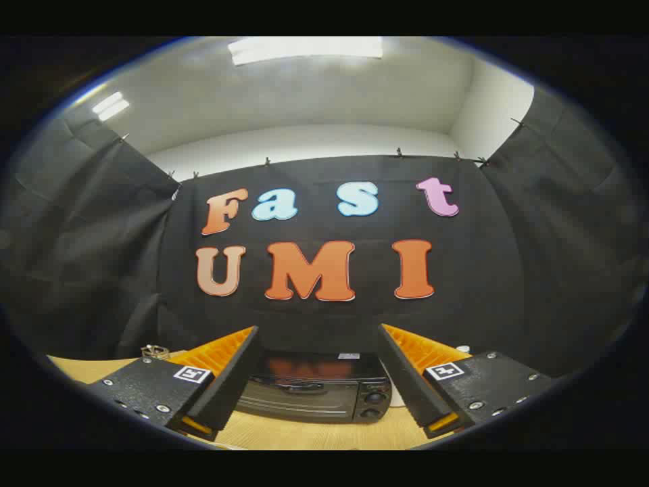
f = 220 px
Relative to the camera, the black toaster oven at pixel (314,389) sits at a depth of 356 mm.
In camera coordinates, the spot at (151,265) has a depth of 938 mm.
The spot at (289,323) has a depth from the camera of 790 mm.
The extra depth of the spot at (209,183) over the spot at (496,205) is 310 mm.
